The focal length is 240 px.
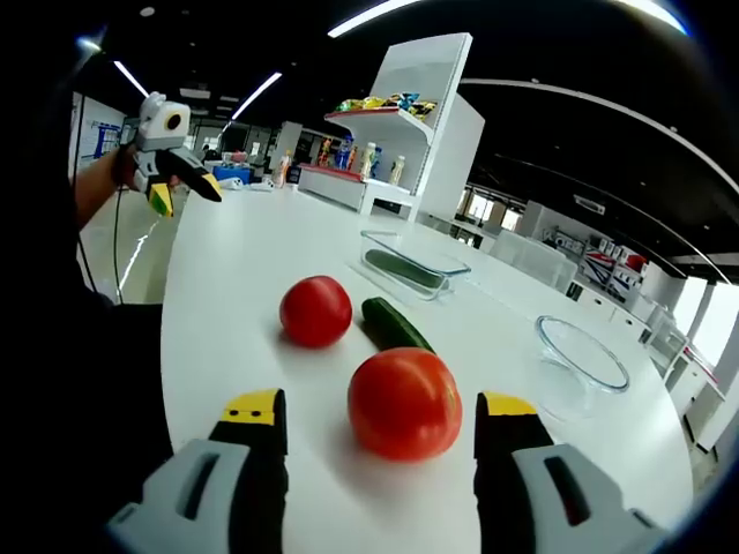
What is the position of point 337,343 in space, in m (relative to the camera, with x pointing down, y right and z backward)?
(0.068, -0.047, -0.241)

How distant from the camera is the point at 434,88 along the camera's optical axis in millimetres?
1089

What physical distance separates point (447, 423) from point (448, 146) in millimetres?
3496

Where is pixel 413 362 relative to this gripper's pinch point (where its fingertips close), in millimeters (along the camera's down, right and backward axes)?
(-7, 6, -4)

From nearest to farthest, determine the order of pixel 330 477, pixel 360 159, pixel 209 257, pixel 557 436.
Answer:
pixel 330 477 → pixel 557 436 → pixel 209 257 → pixel 360 159

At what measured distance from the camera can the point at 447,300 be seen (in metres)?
0.433

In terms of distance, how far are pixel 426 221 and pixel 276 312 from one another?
3.120 meters

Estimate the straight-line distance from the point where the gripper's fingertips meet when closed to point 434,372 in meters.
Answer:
0.018

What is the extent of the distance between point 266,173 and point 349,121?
0.615 meters

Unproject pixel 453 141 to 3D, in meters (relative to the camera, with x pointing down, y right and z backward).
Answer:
(-1.926, 0.979, -2.947)

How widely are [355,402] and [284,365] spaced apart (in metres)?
0.094

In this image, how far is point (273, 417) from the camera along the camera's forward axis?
0.067m

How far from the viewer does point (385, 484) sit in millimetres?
115

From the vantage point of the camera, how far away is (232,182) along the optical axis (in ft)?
2.890

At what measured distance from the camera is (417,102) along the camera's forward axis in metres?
1.141

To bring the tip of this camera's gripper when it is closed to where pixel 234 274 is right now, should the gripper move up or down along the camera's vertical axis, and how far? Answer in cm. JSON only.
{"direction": "up", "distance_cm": 6.1}

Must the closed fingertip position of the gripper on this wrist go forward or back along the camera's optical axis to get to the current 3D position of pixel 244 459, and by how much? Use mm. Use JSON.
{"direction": "back", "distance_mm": 84}

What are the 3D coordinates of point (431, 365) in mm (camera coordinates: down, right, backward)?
(51, 28, -134)

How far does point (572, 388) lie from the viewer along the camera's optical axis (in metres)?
0.254

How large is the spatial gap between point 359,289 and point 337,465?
27.5 centimetres

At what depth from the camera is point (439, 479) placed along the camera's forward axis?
12.5 cm

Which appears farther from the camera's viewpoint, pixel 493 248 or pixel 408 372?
pixel 493 248

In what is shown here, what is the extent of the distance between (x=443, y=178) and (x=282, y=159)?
8.335ft

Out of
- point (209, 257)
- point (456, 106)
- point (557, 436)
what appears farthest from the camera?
point (456, 106)

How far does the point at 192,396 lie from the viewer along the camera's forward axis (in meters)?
0.119

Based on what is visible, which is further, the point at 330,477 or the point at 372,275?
the point at 372,275
